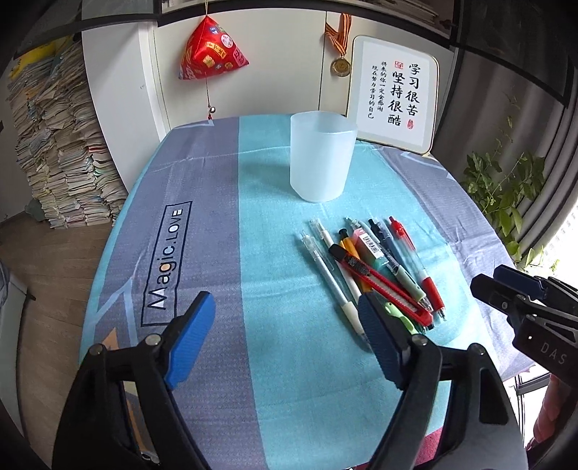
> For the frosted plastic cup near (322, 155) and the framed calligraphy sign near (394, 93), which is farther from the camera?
The framed calligraphy sign.
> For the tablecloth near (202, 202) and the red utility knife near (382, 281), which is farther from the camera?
The tablecloth.
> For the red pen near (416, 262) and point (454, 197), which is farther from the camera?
Point (454, 197).
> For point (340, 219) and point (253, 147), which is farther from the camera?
Point (253, 147).
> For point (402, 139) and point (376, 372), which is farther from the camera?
Point (402, 139).
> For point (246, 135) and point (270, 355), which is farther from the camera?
Point (246, 135).
